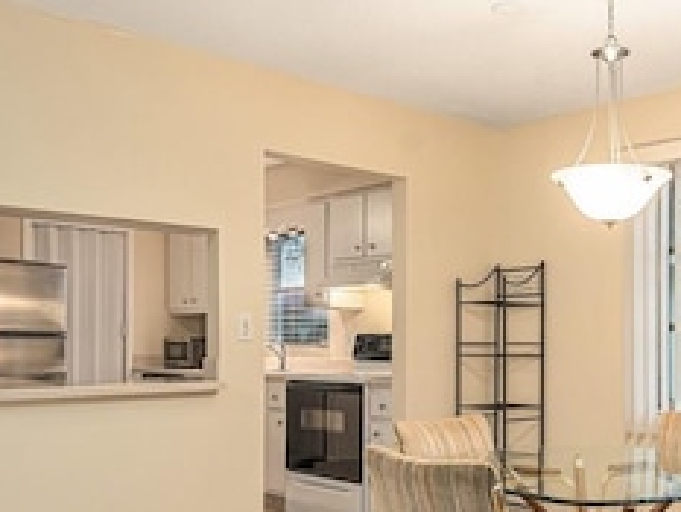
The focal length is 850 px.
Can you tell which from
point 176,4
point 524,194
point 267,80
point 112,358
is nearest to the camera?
point 176,4

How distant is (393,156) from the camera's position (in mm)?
4812

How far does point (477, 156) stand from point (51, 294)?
2974 mm

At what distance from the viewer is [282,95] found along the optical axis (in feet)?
14.3

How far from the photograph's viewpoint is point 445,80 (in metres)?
4.38

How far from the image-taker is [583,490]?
2527mm

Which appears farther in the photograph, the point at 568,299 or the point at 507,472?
the point at 568,299

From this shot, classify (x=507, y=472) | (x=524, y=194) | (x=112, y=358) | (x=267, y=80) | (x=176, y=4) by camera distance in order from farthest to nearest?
(x=112, y=358), (x=524, y=194), (x=267, y=80), (x=176, y=4), (x=507, y=472)

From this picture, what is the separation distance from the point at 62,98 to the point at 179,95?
20.7 inches

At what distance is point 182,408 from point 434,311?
1662 mm

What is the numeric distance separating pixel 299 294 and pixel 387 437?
190cm

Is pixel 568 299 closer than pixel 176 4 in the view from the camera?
No

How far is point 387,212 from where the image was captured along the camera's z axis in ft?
18.4

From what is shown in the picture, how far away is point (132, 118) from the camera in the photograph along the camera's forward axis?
3860mm

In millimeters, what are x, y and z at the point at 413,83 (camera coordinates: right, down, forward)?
(397, -863, 4449)

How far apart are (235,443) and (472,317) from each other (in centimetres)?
177

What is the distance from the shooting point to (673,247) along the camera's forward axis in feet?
13.9

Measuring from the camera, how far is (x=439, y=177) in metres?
5.03

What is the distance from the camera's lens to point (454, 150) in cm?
512

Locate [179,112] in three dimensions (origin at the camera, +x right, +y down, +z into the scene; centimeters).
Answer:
(-69, -62, 401)

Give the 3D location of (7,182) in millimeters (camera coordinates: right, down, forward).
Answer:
(-1258, -262, 3522)

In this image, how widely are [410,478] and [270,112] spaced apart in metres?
2.44

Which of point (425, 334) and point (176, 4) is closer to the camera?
point (176, 4)
